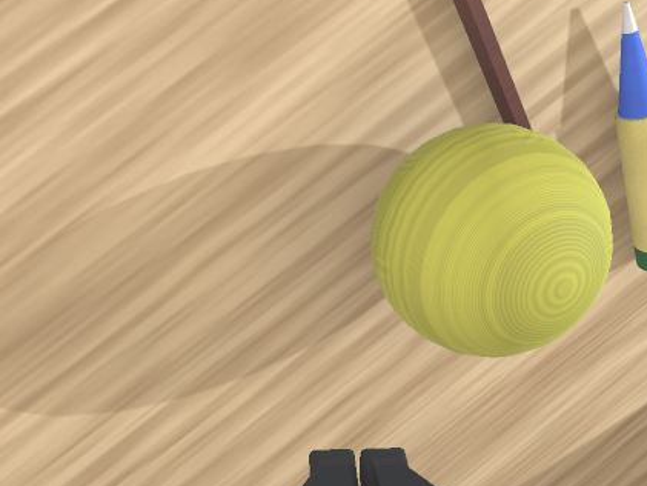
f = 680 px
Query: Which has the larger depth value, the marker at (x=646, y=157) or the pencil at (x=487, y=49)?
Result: marker
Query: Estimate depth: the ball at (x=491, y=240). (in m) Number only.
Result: 0.165
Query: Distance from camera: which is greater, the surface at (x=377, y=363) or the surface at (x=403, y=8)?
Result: surface at (x=377, y=363)
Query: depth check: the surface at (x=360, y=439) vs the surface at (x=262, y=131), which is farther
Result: surface at (x=360, y=439)
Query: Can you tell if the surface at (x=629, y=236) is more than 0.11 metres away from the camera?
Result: yes
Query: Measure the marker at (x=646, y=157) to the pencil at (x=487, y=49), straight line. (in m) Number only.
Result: 0.074
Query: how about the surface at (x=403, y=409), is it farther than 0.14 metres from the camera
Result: yes
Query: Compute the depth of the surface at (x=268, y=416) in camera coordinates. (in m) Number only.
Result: 0.234
